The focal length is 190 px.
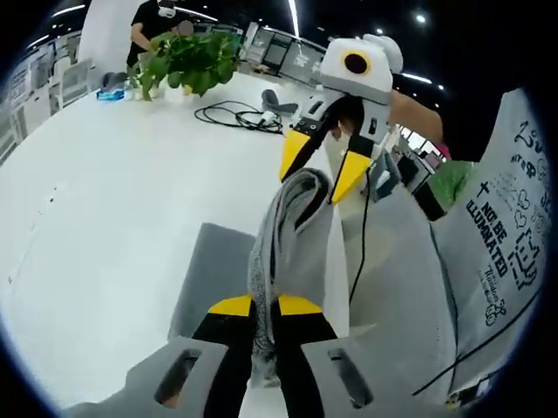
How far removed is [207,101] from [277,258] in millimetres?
715

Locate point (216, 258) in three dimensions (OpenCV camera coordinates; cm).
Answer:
(-7.7, 6.5, 24.4)

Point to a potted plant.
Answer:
(187,61)

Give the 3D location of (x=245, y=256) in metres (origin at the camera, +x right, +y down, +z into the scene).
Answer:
(-0.039, 0.066, 0.262)

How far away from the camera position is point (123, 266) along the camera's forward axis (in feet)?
0.589

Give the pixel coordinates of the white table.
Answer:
(105, 200)

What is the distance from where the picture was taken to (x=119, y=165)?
0.272 meters

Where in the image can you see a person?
[157, 18]

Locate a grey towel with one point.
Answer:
[281, 228]

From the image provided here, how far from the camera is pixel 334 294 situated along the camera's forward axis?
0.273 meters

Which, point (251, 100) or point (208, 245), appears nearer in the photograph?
point (208, 245)

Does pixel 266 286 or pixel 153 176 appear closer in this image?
pixel 266 286

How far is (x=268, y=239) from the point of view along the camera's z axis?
0.124 m

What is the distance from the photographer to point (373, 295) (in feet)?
0.891

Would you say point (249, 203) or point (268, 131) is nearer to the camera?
point (249, 203)

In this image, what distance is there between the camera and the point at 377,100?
0.148m

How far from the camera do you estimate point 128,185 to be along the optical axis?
25.7 centimetres

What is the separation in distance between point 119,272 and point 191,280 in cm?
10.5

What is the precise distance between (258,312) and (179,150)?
1.274 feet

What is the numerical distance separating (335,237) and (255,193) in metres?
0.185

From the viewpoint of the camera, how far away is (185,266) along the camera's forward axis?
0.220m
